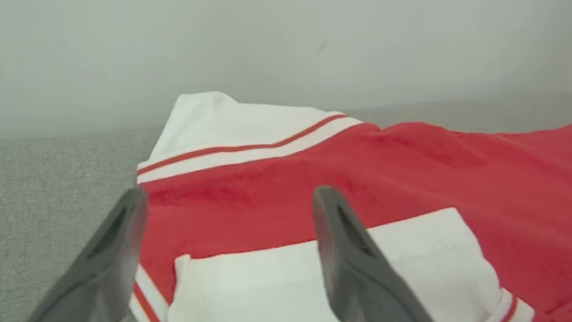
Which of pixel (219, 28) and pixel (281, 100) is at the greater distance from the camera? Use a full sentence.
Comparing pixel (219, 28) with pixel (281, 100), the object at greater depth is pixel (281, 100).
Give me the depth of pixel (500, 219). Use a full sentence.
In this image, the depth of pixel (500, 219) is roughly 252 mm.
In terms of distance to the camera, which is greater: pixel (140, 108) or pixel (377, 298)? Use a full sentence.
Measured from the camera, the farther of pixel (140, 108) and pixel (377, 298) is pixel (140, 108).
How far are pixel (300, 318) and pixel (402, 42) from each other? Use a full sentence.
Pixel (402, 42) lies at a distance from pixel (300, 318) of about 431 mm.
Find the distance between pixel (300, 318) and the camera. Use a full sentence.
Looking through the camera, pixel (300, 318) is about 179 mm away.
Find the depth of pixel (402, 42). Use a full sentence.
Seen from the camera, pixel (402, 42) lies at a depth of 532 mm.
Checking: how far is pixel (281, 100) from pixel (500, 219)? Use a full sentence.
The direct distance between pixel (281, 100) and pixel (500, 219) works out to 296 mm.
